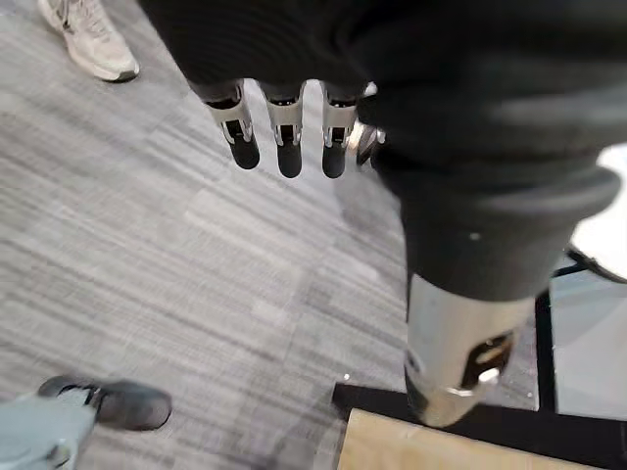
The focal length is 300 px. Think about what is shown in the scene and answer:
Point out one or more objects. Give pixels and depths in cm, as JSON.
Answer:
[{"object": "dark shoe", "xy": [122, 403], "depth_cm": 51.9}, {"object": "grey floor", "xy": [195, 255], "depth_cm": 68.3}]

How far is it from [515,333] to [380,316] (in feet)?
2.563

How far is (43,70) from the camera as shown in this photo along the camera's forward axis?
2.204 feet

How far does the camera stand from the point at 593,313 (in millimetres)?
893

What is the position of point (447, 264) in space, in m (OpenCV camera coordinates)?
(0.029, 0.005, 0.069)

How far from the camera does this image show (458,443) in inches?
14.12

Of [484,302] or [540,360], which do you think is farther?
[540,360]

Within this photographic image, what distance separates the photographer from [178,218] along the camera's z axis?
69.6 cm

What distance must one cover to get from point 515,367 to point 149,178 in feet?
3.919

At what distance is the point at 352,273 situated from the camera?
85.4 centimetres

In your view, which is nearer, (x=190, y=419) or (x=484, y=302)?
(x=484, y=302)

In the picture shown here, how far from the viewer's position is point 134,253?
630 mm

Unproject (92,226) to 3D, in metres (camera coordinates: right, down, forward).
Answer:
(-0.472, -0.036, 0.613)

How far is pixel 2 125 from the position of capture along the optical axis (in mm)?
600

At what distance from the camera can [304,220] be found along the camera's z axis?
84.9cm

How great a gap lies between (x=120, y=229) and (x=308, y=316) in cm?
46.3

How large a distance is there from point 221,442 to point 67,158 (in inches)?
26.39
